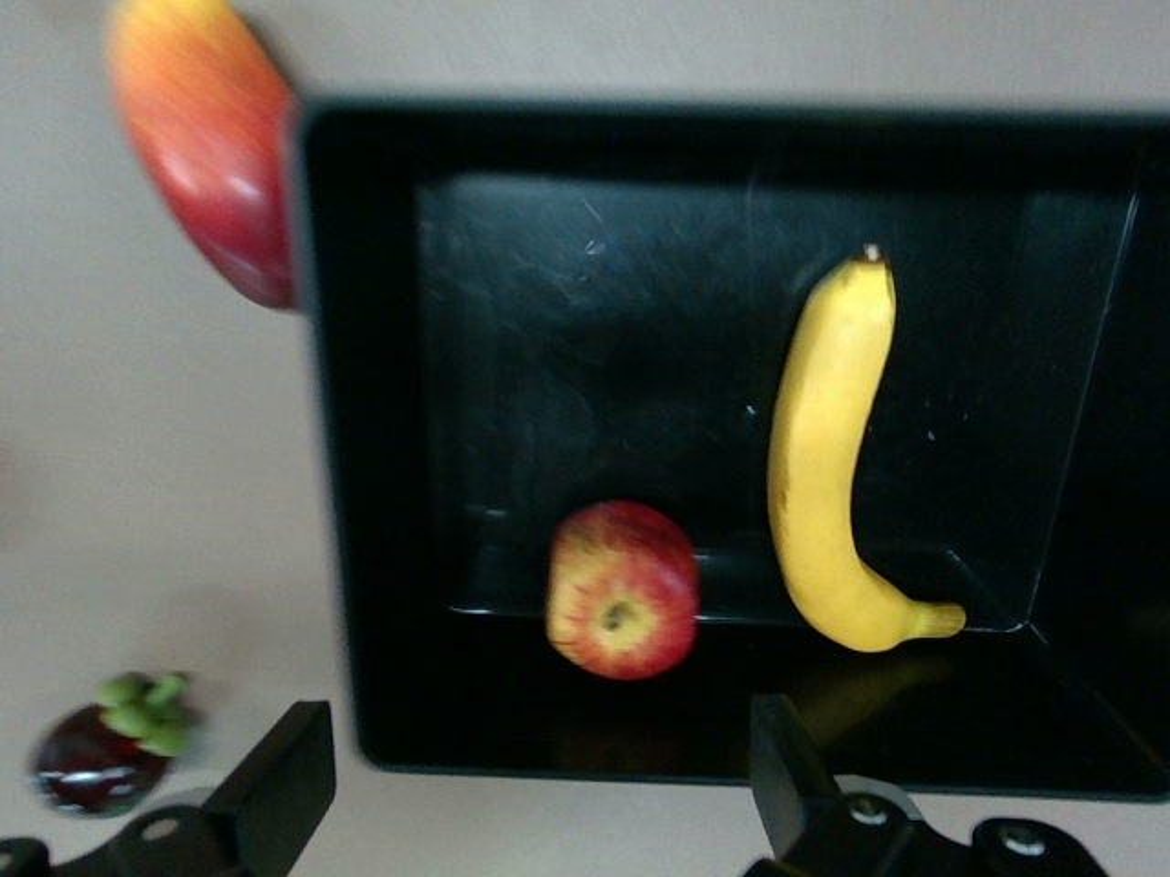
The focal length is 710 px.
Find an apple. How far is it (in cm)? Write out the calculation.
Pixel: (624, 570)
Opposite edges: (622, 499), (622, 678)
Span in pixels = 678 − 499 = 179 px
Real span ≈ 7.7 cm
Depth = focal length × real span / span in pixels = 710 × 7.7 / 179 = 30.5 cm
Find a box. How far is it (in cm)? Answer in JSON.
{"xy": [554, 291], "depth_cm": 31.2}
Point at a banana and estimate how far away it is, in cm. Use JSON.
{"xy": [843, 338], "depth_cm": 27.9}
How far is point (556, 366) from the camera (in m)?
0.323
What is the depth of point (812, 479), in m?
0.295
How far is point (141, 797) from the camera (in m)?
0.360
